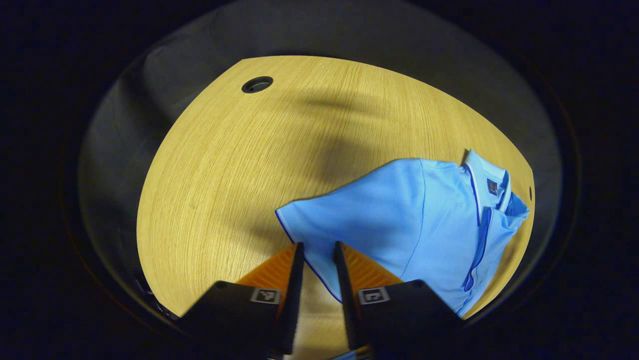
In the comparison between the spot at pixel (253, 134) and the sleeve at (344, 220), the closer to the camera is the sleeve at (344, 220).
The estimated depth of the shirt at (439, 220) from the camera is 5.7 in.
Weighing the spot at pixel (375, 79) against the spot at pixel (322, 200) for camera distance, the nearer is the spot at pixel (322, 200).
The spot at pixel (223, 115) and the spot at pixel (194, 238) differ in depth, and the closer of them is the spot at pixel (194, 238).
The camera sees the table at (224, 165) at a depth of 6.6 in.
